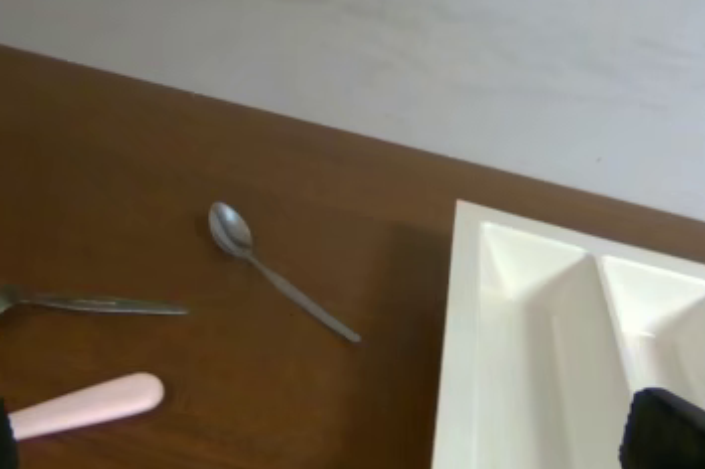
The horizontal offset in the image from the tool tip to the steel spoon at pixel (231, 233) is 0.06 m left.
Looking down the gripper's axis, the fingertips are behind the steel spoon at pixel (231, 233) by 0.31 m.
